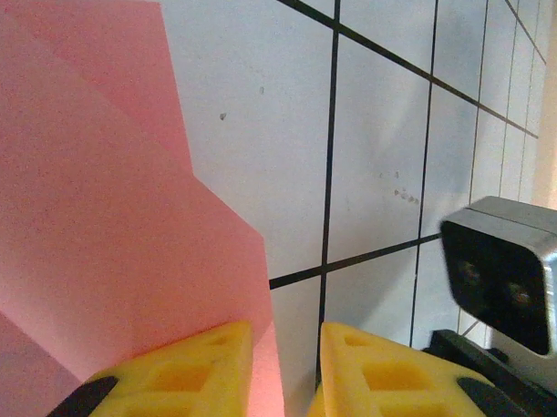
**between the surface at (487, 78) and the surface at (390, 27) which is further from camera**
It's the surface at (487, 78).

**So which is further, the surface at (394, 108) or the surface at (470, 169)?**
Looks like the surface at (470, 169).

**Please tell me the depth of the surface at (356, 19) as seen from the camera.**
15.4 cm from the camera.

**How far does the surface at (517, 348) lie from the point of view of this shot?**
Somewhere near 14.7 cm.

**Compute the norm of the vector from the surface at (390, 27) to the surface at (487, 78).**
Roughly 17.4 cm in a straight line.

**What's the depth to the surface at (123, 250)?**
Close to 6.4 cm.

